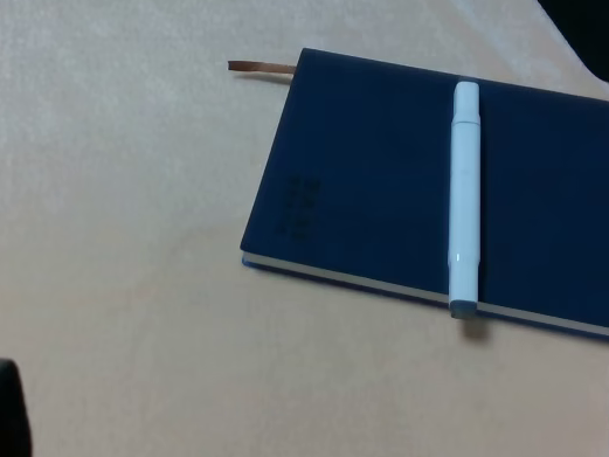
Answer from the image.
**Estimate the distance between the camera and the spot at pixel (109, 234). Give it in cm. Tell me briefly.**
The spot at pixel (109, 234) sits 38.8 cm from the camera.

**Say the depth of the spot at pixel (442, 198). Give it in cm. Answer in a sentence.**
The distance from the camera to the spot at pixel (442, 198) is 38.9 cm.

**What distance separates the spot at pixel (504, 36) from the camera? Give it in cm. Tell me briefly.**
The spot at pixel (504, 36) sits 47.4 cm from the camera.

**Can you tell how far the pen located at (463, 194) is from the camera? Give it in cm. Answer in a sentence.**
Looking through the camera, the pen located at (463, 194) is about 37.7 cm away.

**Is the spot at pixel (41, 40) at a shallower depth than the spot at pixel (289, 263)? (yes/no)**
no

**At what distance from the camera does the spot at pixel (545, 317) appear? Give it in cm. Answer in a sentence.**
The camera sees the spot at pixel (545, 317) at a depth of 35.8 cm.

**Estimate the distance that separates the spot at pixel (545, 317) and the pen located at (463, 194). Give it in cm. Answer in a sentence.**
The actual distance between the spot at pixel (545, 317) and the pen located at (463, 194) is close to 7.4 cm.

